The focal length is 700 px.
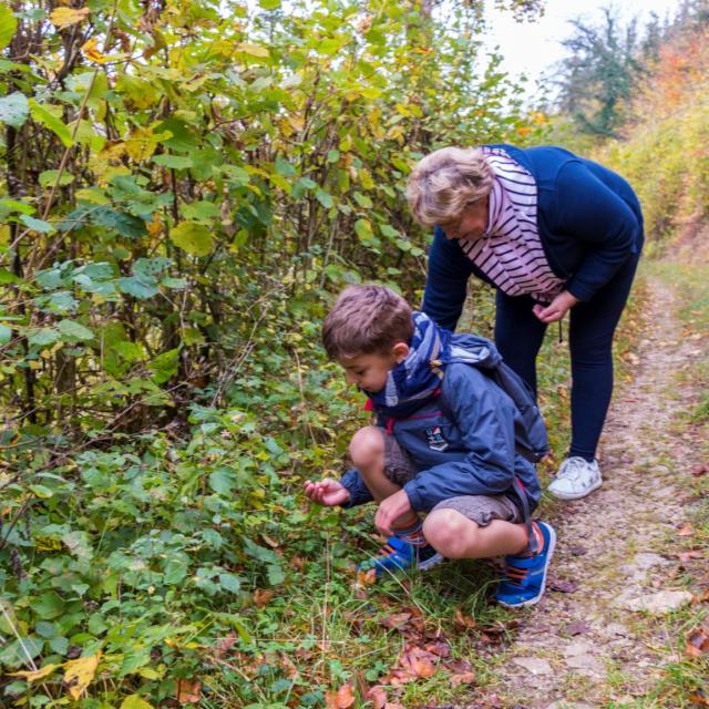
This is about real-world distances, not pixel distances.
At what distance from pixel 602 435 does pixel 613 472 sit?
1.95 ft

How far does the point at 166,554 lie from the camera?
1992 millimetres

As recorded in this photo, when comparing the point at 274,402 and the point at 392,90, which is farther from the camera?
the point at 392,90

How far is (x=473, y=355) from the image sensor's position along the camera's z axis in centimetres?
226

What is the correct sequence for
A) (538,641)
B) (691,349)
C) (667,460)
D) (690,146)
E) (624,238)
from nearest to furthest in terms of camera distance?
(538,641)
(624,238)
(667,460)
(691,349)
(690,146)

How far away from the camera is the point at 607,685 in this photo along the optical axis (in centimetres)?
192

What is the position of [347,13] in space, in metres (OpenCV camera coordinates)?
(-0.03, -1.47, 3.02)

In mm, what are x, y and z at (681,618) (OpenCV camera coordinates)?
(989, 798, 2113)

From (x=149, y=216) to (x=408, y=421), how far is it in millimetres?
1162

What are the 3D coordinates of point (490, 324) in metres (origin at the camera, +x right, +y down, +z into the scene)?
(0.96, -0.22, 4.95)

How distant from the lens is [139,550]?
1978 millimetres

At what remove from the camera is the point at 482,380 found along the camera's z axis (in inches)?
86.8

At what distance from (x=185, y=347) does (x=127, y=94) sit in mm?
1169

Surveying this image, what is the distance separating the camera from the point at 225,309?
3.46 m

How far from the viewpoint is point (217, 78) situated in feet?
8.54

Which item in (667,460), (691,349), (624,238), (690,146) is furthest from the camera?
(690,146)

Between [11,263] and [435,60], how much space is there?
388 centimetres

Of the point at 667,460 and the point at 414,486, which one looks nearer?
the point at 414,486

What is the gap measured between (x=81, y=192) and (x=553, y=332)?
4444 mm

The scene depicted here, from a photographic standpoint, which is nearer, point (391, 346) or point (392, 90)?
point (391, 346)

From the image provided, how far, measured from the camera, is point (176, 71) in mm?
2400

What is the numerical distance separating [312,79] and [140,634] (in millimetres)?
2613

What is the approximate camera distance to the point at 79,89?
2.26m
